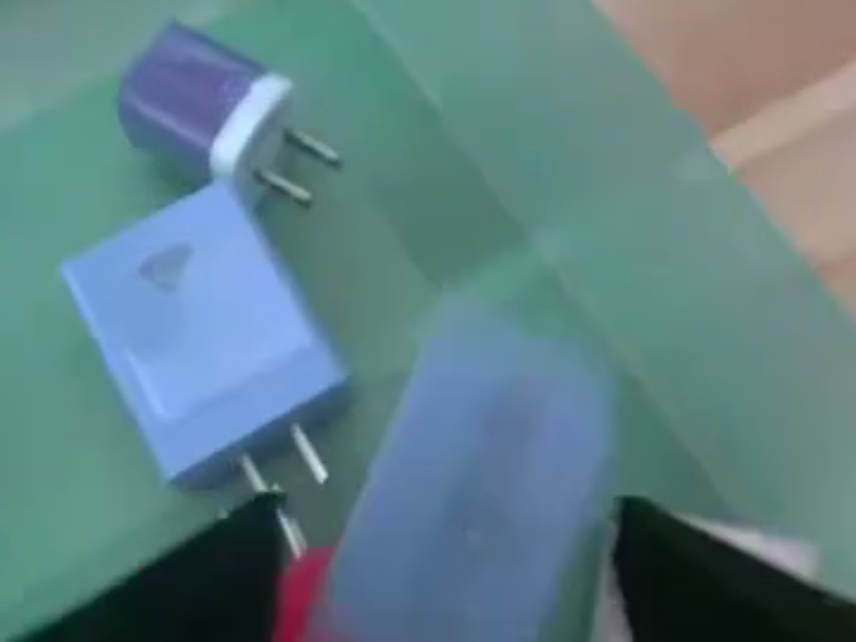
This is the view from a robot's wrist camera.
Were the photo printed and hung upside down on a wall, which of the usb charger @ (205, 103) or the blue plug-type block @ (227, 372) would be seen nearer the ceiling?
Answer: the blue plug-type block
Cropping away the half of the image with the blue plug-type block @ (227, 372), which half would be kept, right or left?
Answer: right
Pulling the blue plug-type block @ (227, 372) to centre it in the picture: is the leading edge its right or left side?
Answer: right
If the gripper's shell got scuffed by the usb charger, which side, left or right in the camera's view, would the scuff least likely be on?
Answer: right
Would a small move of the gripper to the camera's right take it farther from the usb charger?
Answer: yes
